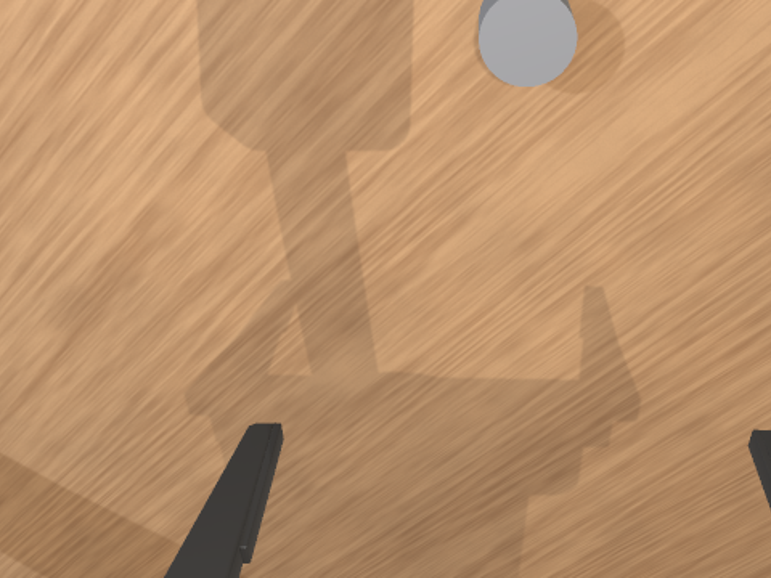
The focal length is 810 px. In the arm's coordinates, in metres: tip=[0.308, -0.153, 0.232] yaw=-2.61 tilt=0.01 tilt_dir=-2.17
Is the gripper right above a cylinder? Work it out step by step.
Cylinder: pixel (527, 39)
Spot straight below the gripper: (496, 69)
Error right in the image ≈ 0.012 m
Error up in the image ≈ 0.012 m
Image right, in the arm's axes = (cos(yaw), sin(yaw)) = (cos(-2.61), sin(-2.61)) = (-0.862, -0.507)
Image up, in the arm's axes = (-sin(yaw), cos(yaw)) = (0.507, -0.862)
Move = error right × image right + error up × image up = 0.012 × (-0.862, -0.507) + 0.012 × (0.507, -0.862) = (-0.004, -0.016) m
Target = tip + move = (0.308, -0.153) + (-0.004, -0.016) = (0.304, -0.169) m
Distance to move = √((-0.004)² + (-0.016)²) = 0.016 m
Lined up (within 0.02 m)? 0.016 < 0.02, so yes
